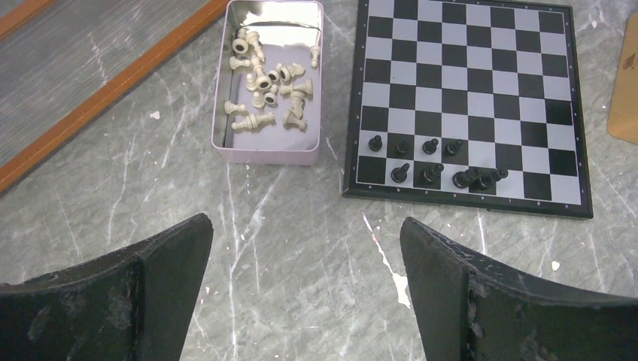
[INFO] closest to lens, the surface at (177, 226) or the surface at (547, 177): surface at (177, 226)
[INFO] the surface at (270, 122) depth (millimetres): 400
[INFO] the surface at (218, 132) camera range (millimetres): 366
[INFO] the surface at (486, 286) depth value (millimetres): 74
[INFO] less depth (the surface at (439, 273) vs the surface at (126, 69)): surface at (439, 273)
